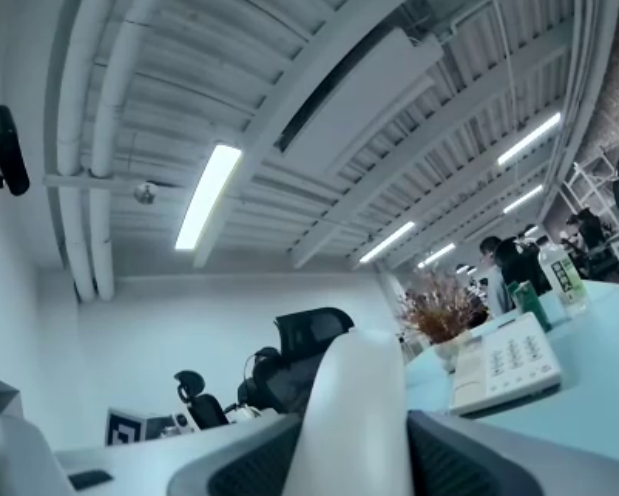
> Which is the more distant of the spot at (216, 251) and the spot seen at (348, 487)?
Farther: the spot at (216, 251)
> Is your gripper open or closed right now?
It isn't fully closed, as its dark ribbed fingers are apart with a rounded white shape between them.
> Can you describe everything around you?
I'm looking up at an office-like room with a white ribbed ceiling, long bright lights and pipes along the left. On the right, a pale blue surface holds a white keypad device, dried reddish-brown flowers in a pot, a green can and a clear bottle, with people in the background. Black office chairs stand near the white wall.
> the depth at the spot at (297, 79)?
Approximately 1.58 metres.
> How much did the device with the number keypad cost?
I can't tell what it cost from this photo.
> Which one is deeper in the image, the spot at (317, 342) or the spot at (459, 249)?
That's the spot at (459, 249).
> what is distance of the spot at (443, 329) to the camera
Somewhere near 0.46 metres.
